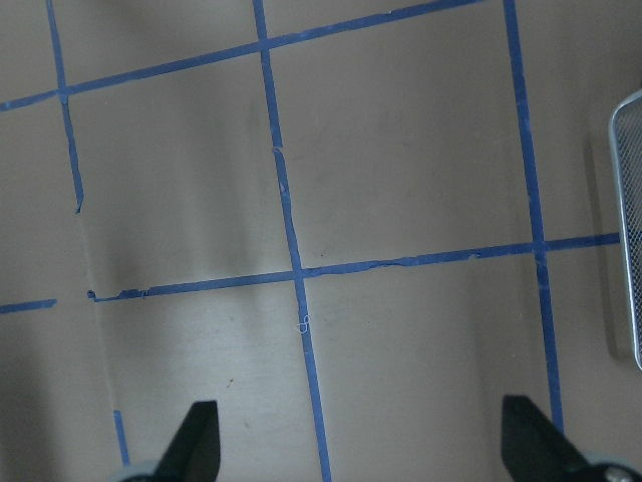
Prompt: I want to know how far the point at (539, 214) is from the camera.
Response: 43.6 centimeters.

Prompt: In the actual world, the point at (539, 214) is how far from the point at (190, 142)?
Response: 36.3 centimeters.

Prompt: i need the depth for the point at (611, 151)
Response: 41.6 centimeters.

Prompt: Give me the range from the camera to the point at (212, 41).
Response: 48.7 centimeters.

